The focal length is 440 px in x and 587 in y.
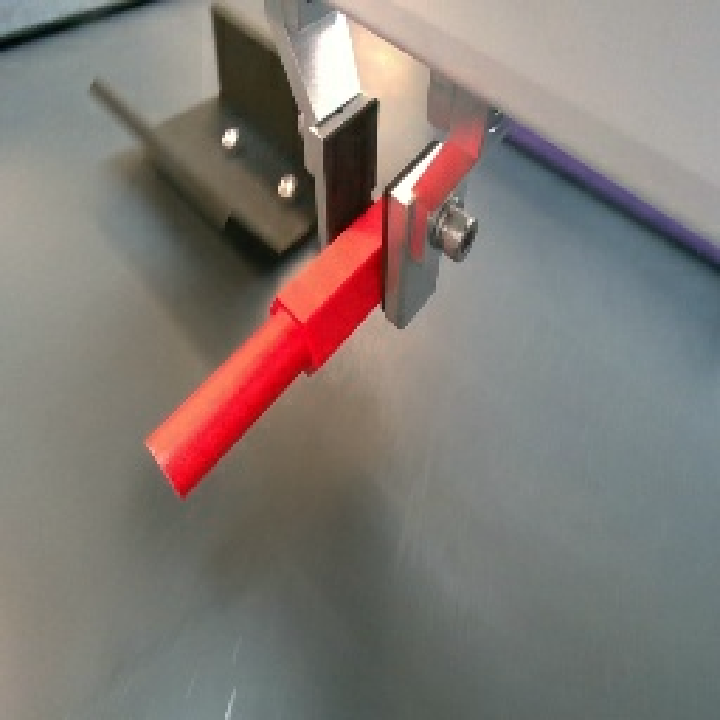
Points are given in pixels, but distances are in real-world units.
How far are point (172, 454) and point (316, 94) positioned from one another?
8.6 centimetres

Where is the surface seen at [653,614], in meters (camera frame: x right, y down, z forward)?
(0.107, 0.068, 0.154)

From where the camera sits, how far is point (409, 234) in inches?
4.90

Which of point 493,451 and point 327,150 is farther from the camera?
point 493,451

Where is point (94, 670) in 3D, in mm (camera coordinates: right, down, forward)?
(-80, 72, 134)

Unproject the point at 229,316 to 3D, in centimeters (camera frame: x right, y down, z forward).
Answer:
(-5.8, -1.5, 20.8)

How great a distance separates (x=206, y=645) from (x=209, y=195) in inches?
5.27

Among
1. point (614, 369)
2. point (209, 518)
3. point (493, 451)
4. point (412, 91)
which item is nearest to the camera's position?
point (209, 518)

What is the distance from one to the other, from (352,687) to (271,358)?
0.082 metres

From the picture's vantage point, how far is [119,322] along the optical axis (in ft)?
0.662

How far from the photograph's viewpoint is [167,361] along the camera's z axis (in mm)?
193

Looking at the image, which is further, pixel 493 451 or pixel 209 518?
pixel 493 451

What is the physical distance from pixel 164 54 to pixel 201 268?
18.8 cm

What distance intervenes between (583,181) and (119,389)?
0.282 m

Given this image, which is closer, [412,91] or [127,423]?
[127,423]

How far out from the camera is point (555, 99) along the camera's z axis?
0.065 m

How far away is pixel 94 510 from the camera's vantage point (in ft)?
0.520

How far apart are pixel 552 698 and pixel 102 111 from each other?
341 millimetres

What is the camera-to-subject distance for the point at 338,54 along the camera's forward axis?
128 millimetres

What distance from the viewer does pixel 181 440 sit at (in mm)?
117

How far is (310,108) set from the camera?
0.420ft

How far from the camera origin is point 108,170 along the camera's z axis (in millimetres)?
257

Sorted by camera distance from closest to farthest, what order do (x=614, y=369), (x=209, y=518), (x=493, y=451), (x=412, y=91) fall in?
(x=209, y=518)
(x=493, y=451)
(x=614, y=369)
(x=412, y=91)
